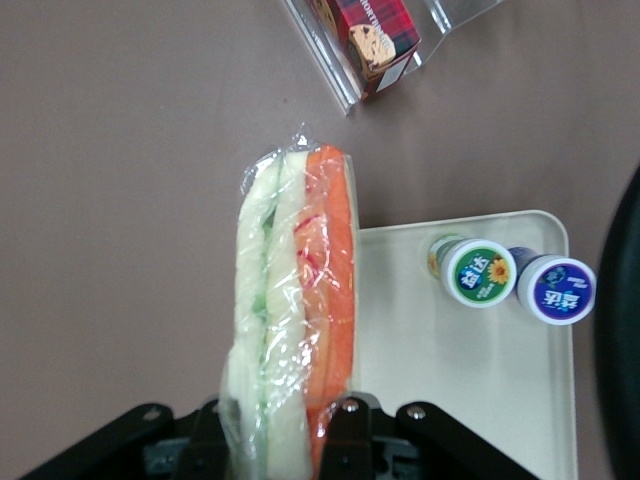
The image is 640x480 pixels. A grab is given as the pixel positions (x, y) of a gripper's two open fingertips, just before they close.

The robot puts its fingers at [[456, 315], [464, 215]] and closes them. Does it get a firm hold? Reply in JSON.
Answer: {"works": true}

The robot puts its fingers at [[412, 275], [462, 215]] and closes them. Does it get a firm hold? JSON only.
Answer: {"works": false, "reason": "slips"}

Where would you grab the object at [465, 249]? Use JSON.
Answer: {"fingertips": [[445, 303], [493, 229]]}

